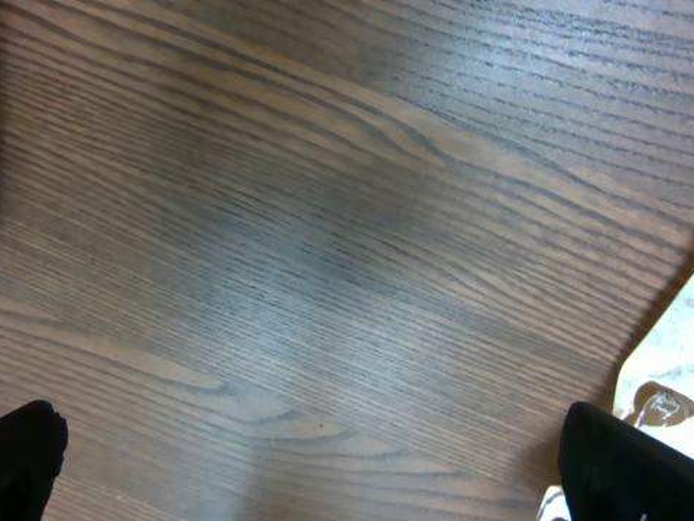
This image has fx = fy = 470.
is the camera less than 0.5 metres away from the spot at [178, 339]
=> yes
is the spot at [664, 238] further away than 0.12 metres from cam
=> yes
Depth check: is the spot at [490, 74] in front of the spot at [91, 452] from the camera's point of view?
=> yes
depth from camera for the spot at [5, 94]
In meters, please.
=> roughly 0.189 metres
The spot at [129, 233]: more than 0.28 metres from the lens or not?
=> no
